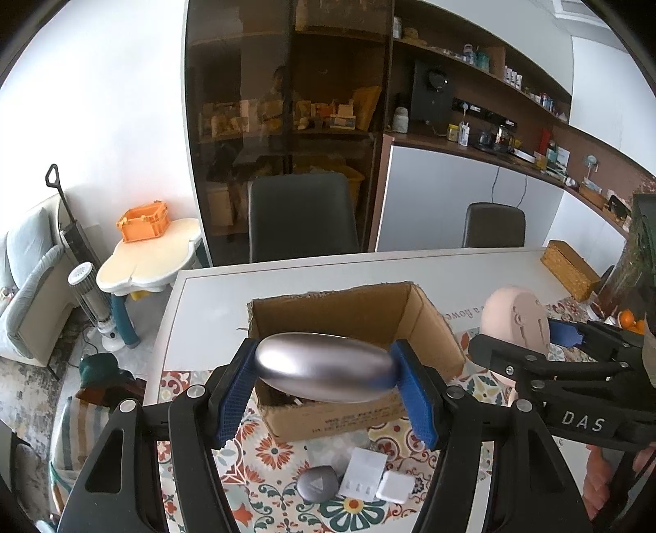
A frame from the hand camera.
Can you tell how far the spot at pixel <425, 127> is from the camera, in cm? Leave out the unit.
116.6
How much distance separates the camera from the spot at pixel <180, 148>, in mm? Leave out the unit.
1091
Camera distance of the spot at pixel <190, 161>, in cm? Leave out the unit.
86.9
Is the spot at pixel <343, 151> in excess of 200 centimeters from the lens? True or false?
False.
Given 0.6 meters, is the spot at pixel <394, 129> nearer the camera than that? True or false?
False.
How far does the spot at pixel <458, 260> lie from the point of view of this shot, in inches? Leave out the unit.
26.5
